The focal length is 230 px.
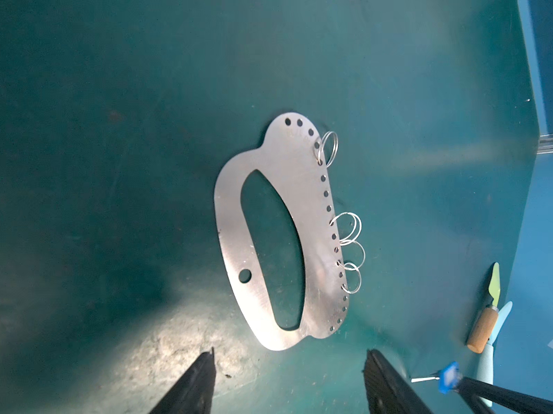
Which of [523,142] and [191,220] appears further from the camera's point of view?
[523,142]

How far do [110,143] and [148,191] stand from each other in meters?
0.022

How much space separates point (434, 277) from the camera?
10.82 inches

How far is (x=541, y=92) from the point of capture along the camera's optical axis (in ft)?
1.583

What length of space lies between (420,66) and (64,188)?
0.282m

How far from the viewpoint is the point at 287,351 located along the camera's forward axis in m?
0.153

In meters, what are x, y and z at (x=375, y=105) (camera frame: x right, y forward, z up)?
(0.082, 0.193, 0.077)

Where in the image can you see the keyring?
(229, 229)

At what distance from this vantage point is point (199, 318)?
0.396 ft

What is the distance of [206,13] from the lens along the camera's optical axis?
0.120m

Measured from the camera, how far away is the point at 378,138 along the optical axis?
7.76 inches

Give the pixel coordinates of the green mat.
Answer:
[105,144]

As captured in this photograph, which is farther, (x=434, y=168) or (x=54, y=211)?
(x=434, y=168)

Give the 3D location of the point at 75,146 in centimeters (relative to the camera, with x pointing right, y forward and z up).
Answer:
(-7.6, 9.5, 2.1)

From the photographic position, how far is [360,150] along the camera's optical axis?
18.5 cm

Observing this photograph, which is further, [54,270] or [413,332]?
[413,332]

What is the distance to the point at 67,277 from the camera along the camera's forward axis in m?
0.093

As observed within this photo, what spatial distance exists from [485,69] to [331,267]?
0.361 meters

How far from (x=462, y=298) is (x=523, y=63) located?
414mm
